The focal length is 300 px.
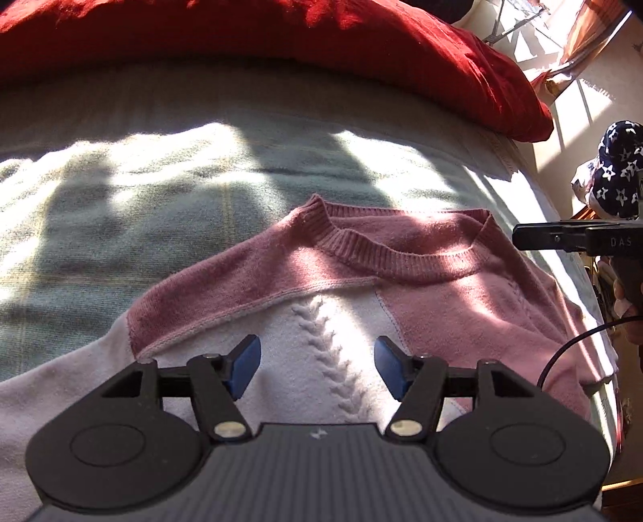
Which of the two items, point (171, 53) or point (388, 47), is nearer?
point (171, 53)

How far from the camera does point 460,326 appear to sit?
0.752ft

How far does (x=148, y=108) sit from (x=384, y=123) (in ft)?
0.963

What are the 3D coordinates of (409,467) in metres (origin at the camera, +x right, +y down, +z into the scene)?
(0.017, 0.036, 0.044)

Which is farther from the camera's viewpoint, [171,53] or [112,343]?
[171,53]

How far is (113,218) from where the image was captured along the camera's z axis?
181 millimetres

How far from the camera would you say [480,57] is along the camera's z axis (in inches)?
19.66

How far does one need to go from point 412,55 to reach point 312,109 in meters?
0.224

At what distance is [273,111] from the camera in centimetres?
29.6

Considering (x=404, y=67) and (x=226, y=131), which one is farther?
(x=404, y=67)

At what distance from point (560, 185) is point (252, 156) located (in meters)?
1.747

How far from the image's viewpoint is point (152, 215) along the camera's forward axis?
195mm

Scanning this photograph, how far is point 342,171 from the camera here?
28.1 centimetres

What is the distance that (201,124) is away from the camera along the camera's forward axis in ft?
0.826

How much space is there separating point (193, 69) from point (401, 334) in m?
0.377

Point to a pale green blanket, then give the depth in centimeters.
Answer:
[161,209], 19.9 centimeters

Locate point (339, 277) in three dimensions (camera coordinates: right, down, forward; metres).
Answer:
(0.015, 0.005, 0.217)

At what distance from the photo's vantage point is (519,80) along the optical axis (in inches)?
21.57
